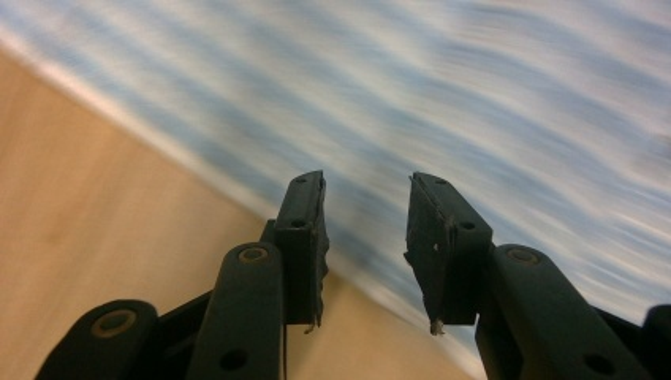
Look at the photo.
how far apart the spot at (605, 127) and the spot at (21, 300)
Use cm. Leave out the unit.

28.0

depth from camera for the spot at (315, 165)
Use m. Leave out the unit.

0.156

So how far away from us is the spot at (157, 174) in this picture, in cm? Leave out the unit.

15.8

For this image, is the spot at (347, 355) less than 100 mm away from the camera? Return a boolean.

false

